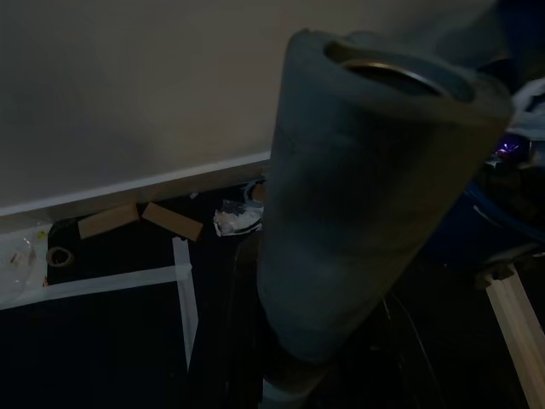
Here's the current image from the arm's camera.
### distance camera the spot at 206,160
The camera is 61.5 cm from the spot at 206,160.

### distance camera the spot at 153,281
The camera is 62.9 cm from the spot at 153,281.

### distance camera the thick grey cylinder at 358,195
The camera is 5.1 cm from the thick grey cylinder at 358,195.

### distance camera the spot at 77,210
The camera is 64.2 cm from the spot at 77,210.

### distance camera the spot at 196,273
The camera is 62.8 cm from the spot at 196,273.

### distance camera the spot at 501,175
The camera is 44.8 cm from the spot at 501,175.

